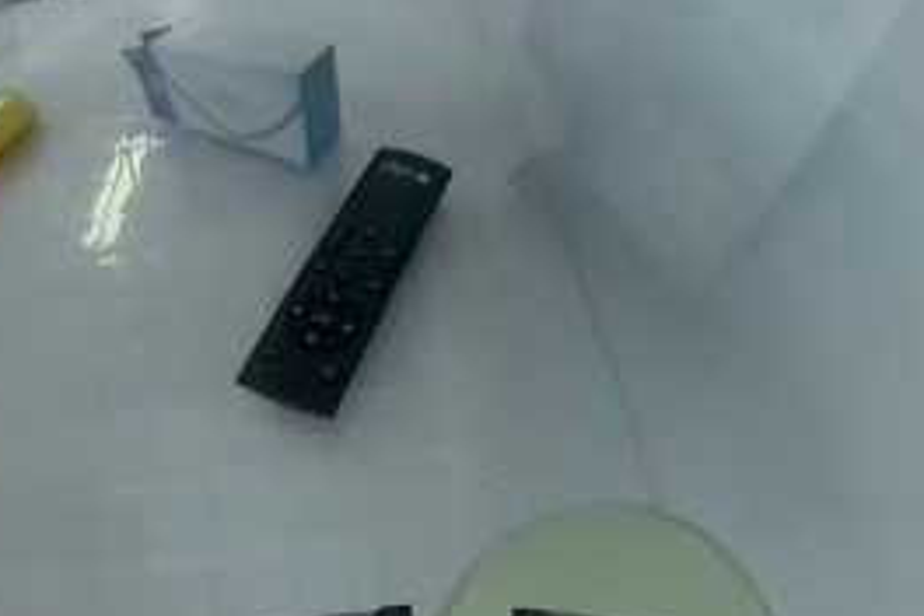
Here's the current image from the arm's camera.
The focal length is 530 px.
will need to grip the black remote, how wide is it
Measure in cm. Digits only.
4.2

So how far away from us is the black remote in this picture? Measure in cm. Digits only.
22.9

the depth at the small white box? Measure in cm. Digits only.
24.5

